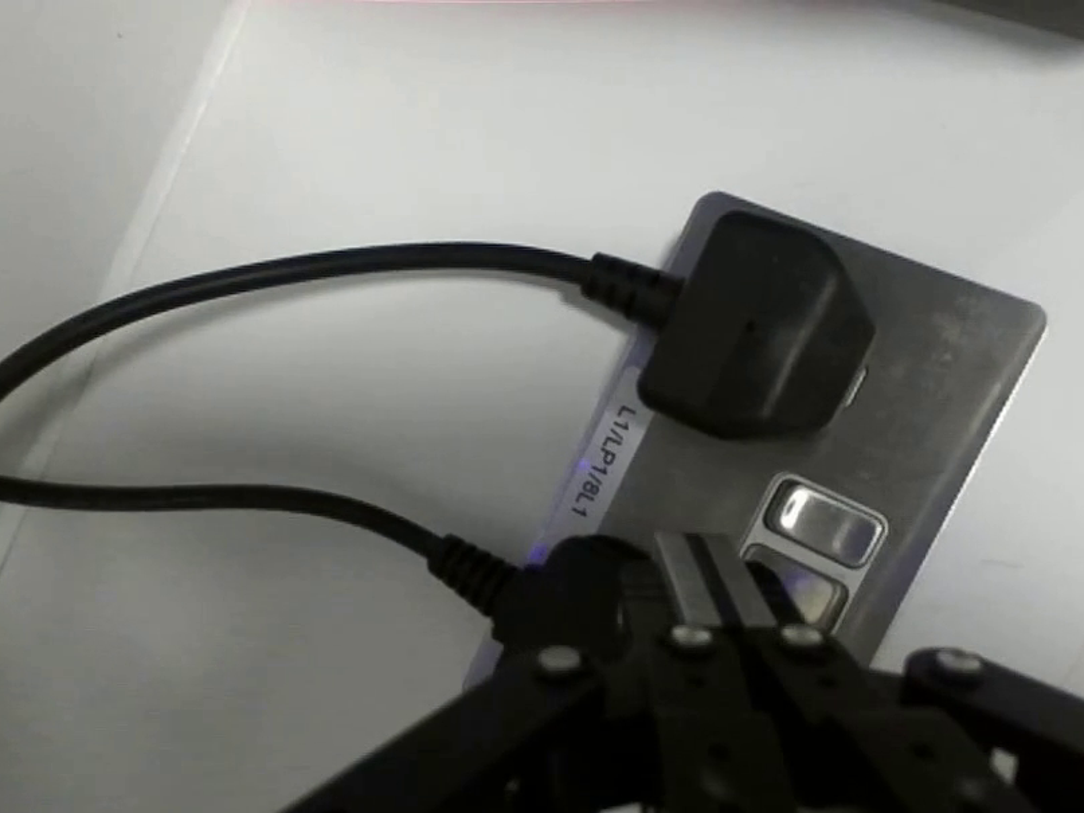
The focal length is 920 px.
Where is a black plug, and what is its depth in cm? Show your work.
Position in the image: (766, 321)
Endpoints: (718, 437), (817, 234)
Apparent size = √((817 - 718)² + (437 - 234)²) = 226 px
Real size ≈ 4.8 cm
Distance from the camera = focal length · real size / apparent size = 920 · 4.8 / 226 = 19.5 cm
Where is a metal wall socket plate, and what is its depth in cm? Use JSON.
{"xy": [962, 331], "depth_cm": 21.0}
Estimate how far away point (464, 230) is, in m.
0.26
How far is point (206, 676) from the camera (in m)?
0.28
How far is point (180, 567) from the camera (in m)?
0.28
